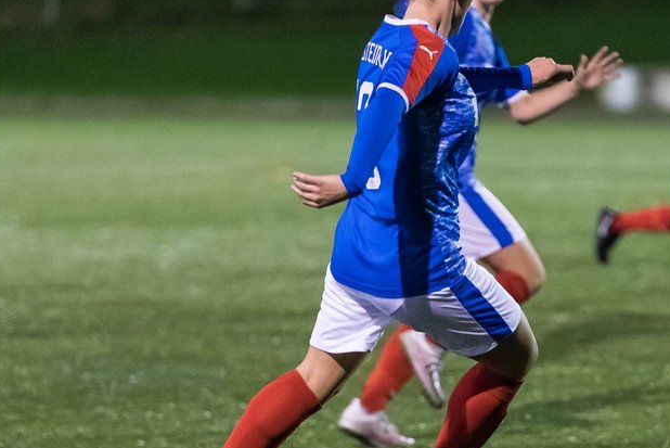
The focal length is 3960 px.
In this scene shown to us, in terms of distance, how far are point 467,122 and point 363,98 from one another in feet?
2.04

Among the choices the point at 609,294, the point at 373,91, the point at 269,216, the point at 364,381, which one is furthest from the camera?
the point at 269,216

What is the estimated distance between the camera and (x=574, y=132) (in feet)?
166

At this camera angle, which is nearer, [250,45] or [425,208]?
[425,208]

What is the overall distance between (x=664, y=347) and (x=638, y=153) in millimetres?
24540

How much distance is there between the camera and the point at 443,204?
429 inches

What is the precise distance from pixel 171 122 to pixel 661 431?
41028 mm

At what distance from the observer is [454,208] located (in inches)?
437

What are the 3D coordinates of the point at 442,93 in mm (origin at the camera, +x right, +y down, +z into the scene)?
(292, -352, 10702)

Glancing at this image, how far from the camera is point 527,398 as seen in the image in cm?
1615

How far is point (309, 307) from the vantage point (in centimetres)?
2121

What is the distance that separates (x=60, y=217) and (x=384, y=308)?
19.7m

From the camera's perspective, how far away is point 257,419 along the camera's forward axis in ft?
35.8

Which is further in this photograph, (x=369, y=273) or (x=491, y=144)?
(x=491, y=144)

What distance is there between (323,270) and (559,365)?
6493mm

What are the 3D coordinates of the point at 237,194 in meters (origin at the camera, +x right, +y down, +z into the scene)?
(-0.83, -0.25, 34.01)

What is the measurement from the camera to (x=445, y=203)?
10918mm

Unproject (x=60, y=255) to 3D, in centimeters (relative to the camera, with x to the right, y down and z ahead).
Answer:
(-179, 20, 2582)

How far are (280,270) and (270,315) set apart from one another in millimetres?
3539

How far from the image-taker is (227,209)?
31.6m

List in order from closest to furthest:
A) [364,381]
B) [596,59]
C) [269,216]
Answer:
[596,59] → [364,381] → [269,216]

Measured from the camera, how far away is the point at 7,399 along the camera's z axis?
16.2 metres
